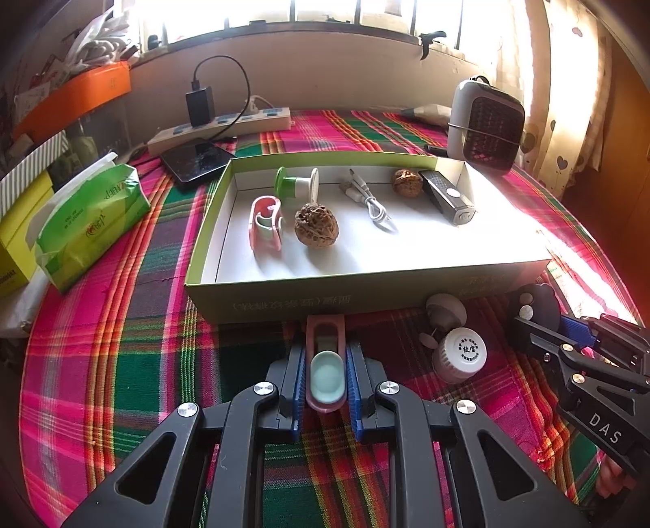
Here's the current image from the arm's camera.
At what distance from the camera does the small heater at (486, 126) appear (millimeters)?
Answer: Roughly 235 mm.
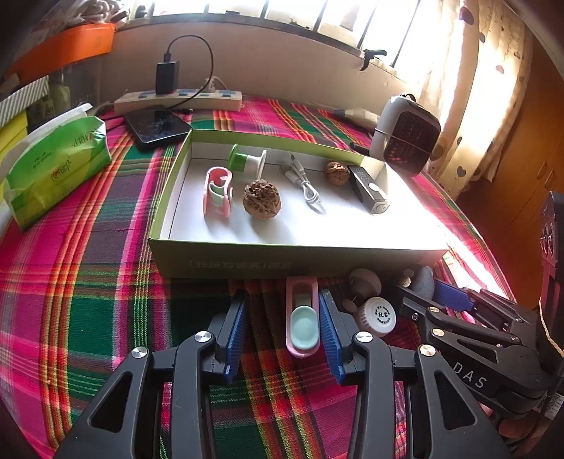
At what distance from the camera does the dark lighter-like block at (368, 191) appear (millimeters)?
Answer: Roughly 213 mm.
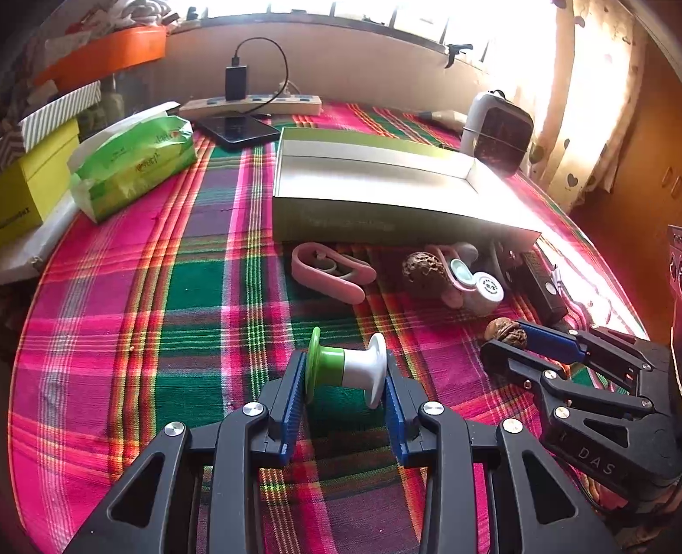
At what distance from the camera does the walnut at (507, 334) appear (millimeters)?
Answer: Roughly 132 mm.
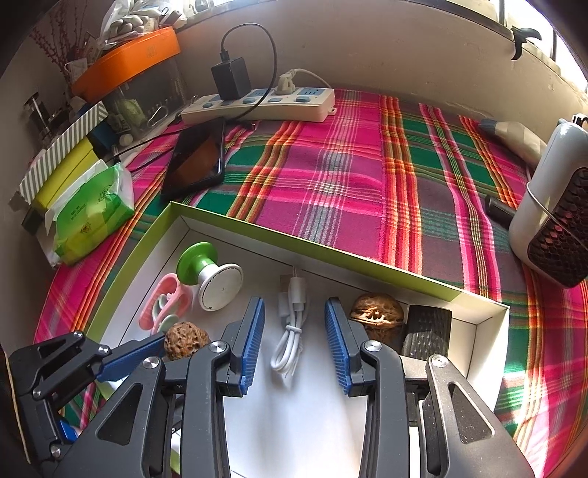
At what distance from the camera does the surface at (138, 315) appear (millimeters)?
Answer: Roughly 143 mm.
